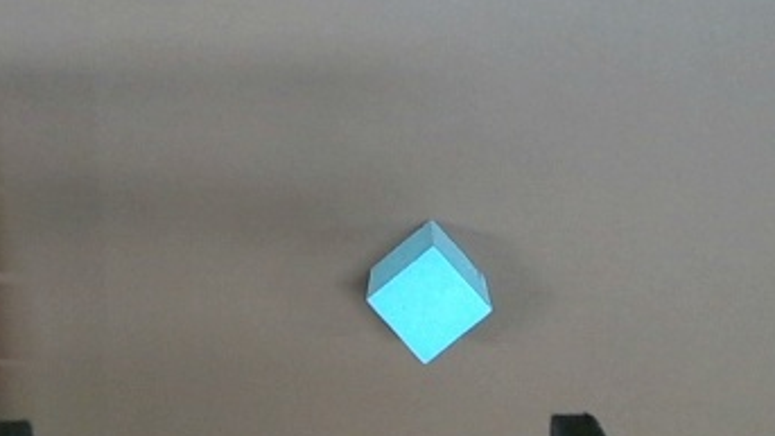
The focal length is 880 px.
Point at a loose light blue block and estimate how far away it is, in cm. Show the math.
Pixel: (425, 294)
Edge pixels: (391, 249), (464, 333)
Apparent span = √((464 - 391)² + (333 - 249)²) = 111 px
Actual span ≈ 7.5 cm
Distance from the camera = focal length × actual span / apparent span = 880 × 7.5 / 111 = 59.5 cm
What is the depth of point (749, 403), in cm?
62.2
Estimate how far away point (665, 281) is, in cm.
61.3
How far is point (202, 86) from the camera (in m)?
0.62
